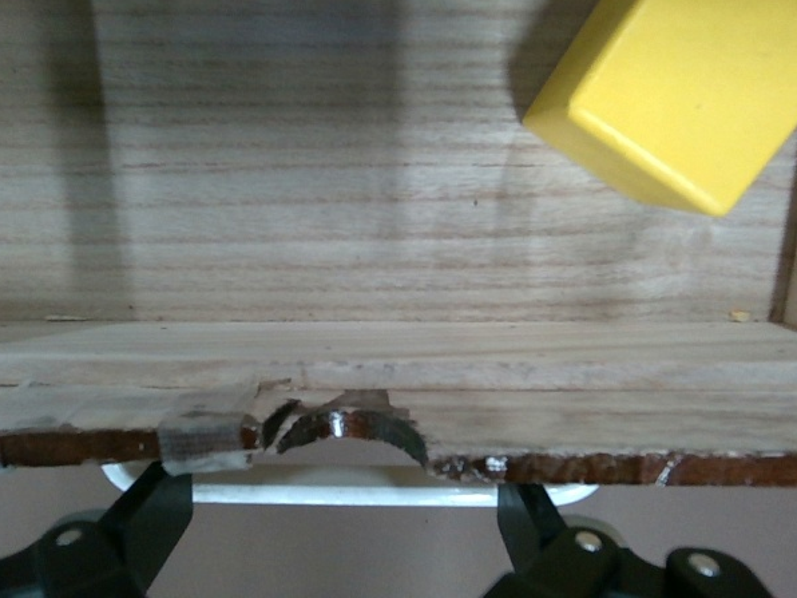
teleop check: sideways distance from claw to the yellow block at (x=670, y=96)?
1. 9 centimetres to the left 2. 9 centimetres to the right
2. 9 centimetres to the right
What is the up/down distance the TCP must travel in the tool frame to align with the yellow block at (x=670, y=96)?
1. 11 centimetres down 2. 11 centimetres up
2. 11 centimetres up
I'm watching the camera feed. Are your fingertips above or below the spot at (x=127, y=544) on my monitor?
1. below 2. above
2. above
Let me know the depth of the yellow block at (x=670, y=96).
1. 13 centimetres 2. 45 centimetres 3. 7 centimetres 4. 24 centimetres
1. 13 centimetres
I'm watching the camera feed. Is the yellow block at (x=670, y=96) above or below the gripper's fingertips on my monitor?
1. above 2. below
1. above
